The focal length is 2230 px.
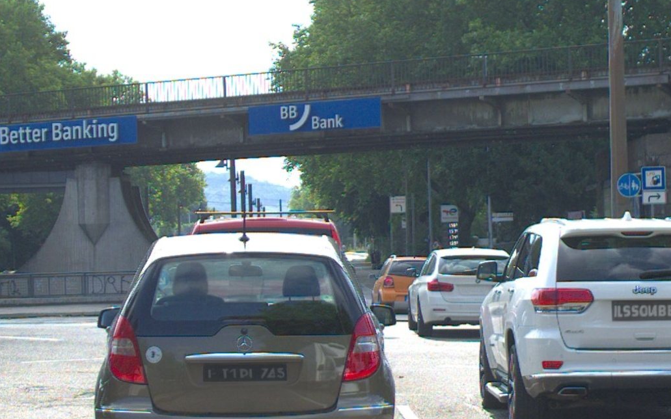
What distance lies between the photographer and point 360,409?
1301cm

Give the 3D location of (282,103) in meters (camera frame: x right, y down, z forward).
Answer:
(-1.70, -3.37, 71.34)

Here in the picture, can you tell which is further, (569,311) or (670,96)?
(670,96)

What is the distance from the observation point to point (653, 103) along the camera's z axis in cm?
6531

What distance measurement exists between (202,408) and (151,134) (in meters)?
63.5

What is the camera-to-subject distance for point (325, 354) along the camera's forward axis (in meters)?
13.1

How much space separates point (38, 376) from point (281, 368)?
12.0 meters

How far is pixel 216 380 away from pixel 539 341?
18.6ft

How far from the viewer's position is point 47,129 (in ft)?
253

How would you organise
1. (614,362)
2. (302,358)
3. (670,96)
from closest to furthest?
(302,358), (614,362), (670,96)

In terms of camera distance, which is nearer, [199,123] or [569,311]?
[569,311]

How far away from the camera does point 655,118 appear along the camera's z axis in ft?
220

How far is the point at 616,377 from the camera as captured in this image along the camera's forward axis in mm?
17689

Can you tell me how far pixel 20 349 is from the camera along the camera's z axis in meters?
29.6

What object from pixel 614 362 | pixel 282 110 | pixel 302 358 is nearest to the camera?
pixel 302 358

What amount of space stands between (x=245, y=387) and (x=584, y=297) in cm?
554

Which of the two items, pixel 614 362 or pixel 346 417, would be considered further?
pixel 614 362

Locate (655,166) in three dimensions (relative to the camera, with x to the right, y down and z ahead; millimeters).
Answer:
(8272, -1086, 57759)

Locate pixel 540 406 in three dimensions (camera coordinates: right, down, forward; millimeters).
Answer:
(1696, 1614, 18429)

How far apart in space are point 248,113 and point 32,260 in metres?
9.46

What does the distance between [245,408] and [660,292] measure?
5.73 metres

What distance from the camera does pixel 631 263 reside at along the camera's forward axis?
17881 millimetres

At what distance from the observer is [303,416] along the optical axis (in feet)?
42.6
